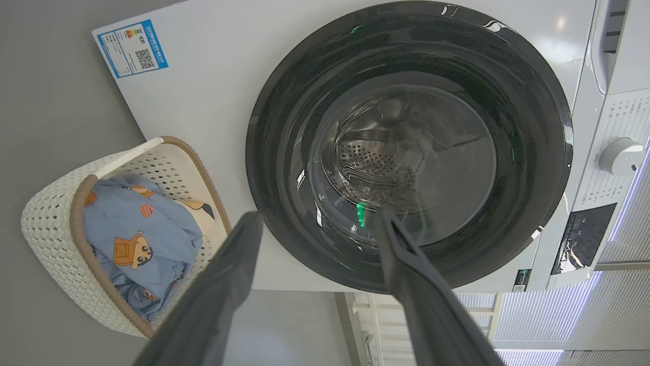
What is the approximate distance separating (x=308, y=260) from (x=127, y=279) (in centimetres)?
27.8

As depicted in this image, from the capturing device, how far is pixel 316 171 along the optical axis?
481 millimetres

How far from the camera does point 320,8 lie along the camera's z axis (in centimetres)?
33.2

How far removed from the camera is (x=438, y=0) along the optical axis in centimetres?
30.8

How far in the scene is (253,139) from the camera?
0.416 metres

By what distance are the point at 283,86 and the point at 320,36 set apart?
0.262 feet

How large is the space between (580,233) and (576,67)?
0.957 feet

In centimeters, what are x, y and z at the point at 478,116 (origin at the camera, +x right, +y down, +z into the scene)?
(20.8, -8.9, 37.5)

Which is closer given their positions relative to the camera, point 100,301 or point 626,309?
point 100,301

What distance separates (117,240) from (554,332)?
2.388 m

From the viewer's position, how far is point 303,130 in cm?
41.3

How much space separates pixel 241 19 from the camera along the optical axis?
0.355 meters

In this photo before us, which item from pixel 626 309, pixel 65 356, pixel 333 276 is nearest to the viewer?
pixel 65 356

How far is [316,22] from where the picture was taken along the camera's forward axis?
0.342m

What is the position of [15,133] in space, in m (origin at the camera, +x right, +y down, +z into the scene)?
(-0.379, -0.060, 0.327)

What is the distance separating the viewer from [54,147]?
0.371 meters

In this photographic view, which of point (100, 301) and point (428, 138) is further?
point (428, 138)
